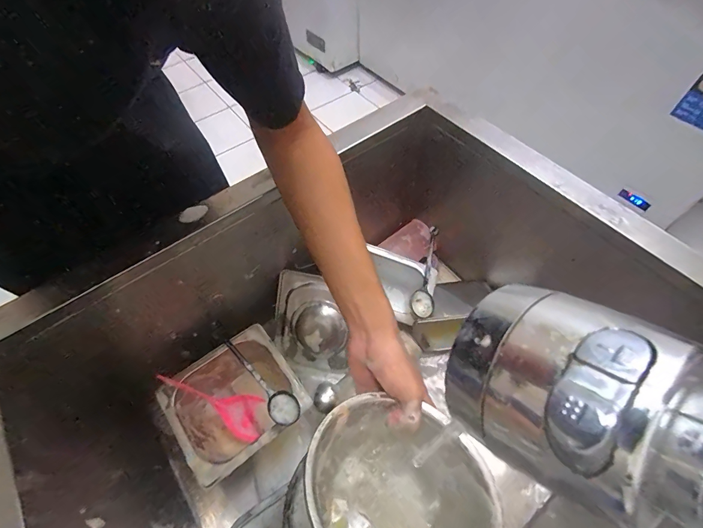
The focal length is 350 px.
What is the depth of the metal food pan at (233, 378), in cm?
55.6
